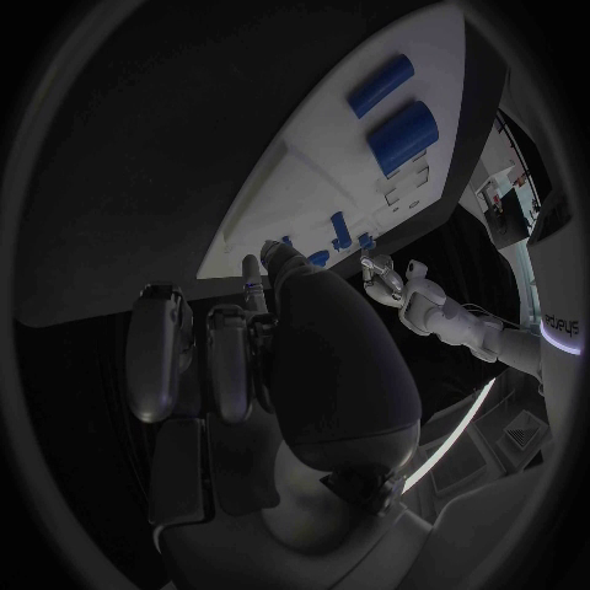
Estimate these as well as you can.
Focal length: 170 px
Operator: Is distance camera to the surface at (197, 267) smaller than 50 centimetres? (yes/no)
Robot: Yes
Operator: Depth estimate for the surface at (341, 132), please.
Robot: About 10.9 centimetres
Operator: Estimate the camera's range to the surface at (288, 171).
Robot: About 11.9 centimetres
Operator: Measure how far the surface at (288, 199) and the surface at (197, 267) are from each other.
Robot: About 16.8 centimetres
Operator: How far do you reckon the surface at (289, 176) is from the surface at (274, 232)?
Robot: About 7.6 centimetres
